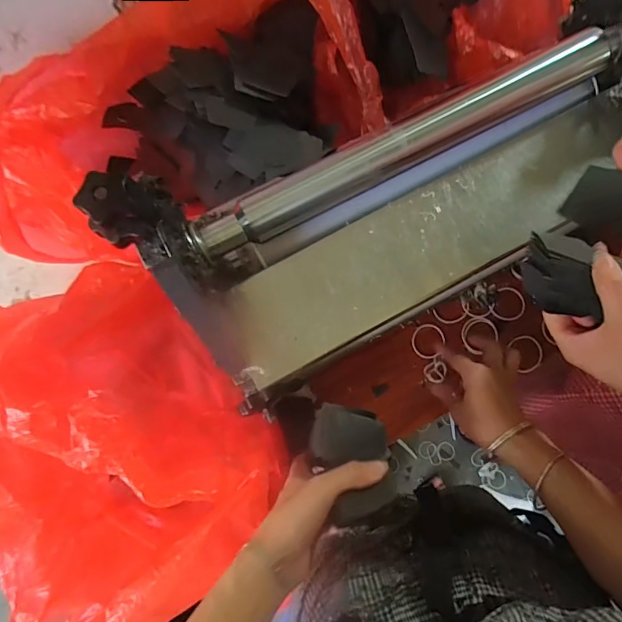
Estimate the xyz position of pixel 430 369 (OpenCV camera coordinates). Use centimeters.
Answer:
(16.3, 7.7, 55.9)

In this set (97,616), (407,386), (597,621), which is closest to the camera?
(597,621)

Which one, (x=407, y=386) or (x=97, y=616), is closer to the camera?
(x=97, y=616)

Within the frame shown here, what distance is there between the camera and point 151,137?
64.9cm

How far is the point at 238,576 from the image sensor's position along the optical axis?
307 millimetres

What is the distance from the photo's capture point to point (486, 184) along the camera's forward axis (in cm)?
41.3

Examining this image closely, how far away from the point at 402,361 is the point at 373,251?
0.698 ft

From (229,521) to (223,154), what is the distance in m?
0.42

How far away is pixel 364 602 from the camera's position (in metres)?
0.33

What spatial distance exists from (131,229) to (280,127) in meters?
0.31

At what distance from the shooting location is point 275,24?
671mm

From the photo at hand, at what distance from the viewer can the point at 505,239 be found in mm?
392

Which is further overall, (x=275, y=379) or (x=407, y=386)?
(x=407, y=386)

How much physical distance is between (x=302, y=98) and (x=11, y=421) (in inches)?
20.22

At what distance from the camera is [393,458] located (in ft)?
4.12

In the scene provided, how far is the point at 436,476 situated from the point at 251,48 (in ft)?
3.73

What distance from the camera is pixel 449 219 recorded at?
1.339 ft

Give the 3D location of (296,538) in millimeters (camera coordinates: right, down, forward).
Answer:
(-8, 171, 324)

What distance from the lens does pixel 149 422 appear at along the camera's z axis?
47.6 centimetres

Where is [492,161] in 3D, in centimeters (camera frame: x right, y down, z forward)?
(18.3, -14.7, 42.0)

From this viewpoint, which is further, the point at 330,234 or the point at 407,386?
the point at 407,386

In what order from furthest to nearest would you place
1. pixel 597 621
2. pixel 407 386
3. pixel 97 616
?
1. pixel 407 386
2. pixel 97 616
3. pixel 597 621

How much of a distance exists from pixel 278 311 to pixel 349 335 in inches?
2.67
